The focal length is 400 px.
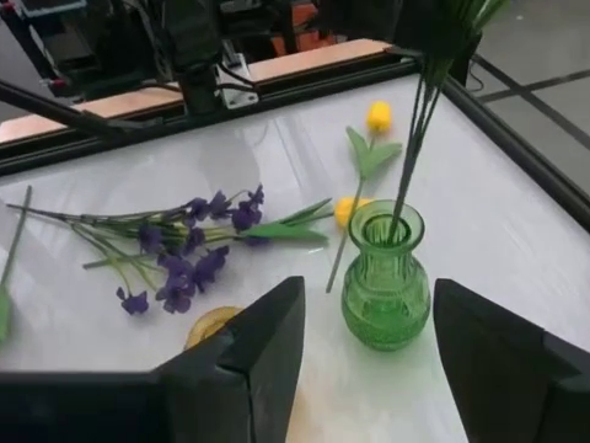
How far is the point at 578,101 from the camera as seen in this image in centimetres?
187.5

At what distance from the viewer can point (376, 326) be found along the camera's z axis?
11.61 inches

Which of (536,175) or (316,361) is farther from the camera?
(536,175)

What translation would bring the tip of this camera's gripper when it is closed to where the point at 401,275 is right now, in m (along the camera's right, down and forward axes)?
(0.053, 0.019, 0.167)

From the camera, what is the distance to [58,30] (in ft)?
7.606

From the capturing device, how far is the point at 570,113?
1825 millimetres

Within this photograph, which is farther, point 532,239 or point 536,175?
point 536,175

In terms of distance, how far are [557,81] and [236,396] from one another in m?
2.557

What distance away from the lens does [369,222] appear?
10.43 inches

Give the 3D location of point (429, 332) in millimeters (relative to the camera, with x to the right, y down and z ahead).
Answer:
(118, 98, 338)

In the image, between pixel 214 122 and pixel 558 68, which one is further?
pixel 558 68

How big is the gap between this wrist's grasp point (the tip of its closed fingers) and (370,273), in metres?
0.176

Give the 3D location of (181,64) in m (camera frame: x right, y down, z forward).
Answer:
(-0.153, -0.214, 0.560)

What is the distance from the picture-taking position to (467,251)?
0.389 meters

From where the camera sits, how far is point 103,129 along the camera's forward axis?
0.603m

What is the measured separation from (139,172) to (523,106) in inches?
78.82

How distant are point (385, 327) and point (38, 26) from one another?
2.721 m

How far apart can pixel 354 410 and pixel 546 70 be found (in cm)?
248.3

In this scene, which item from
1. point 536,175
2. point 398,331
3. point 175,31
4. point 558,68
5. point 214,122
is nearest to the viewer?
point 398,331

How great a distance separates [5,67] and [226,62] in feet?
10.498

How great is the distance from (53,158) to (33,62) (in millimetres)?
2219

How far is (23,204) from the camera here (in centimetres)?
55.7

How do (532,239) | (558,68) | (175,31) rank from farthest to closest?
1. (558,68)
2. (175,31)
3. (532,239)

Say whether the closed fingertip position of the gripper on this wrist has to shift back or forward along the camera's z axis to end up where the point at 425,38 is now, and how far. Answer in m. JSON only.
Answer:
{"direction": "forward", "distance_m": 0.066}

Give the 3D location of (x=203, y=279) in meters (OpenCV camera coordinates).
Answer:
(-0.090, 0.059, 0.410)

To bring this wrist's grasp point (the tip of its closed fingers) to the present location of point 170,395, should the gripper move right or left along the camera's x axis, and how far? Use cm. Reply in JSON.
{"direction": "left", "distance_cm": 3.3}

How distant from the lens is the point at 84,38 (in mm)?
2363
